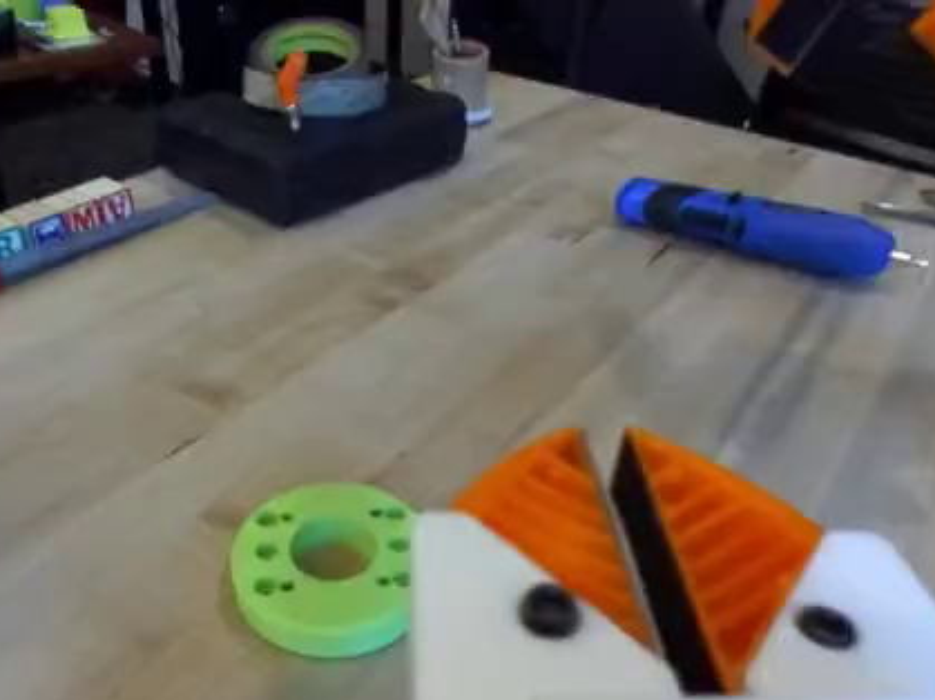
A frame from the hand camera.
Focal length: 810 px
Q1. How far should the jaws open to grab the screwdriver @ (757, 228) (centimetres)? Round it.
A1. That'd be about 5 cm.

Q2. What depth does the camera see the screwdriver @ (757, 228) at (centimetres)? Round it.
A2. That's 62 cm.

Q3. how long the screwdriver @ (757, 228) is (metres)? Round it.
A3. About 0.21 m, I think.

